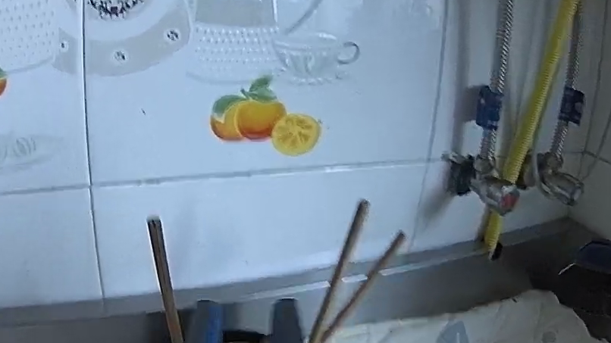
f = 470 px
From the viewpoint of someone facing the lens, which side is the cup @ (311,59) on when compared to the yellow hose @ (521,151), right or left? Right.
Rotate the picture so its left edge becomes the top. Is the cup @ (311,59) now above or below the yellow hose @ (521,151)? Above.
